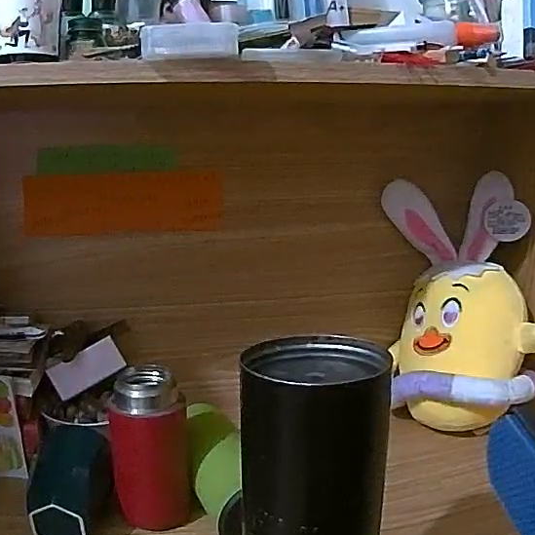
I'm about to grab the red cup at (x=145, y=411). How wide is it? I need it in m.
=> Approximately 0.058m.
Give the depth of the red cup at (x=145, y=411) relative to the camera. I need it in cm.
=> Depth: 42.9cm.
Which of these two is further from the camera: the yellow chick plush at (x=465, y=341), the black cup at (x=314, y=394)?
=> The yellow chick plush sits farther back.
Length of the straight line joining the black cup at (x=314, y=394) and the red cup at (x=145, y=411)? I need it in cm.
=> 24.5cm
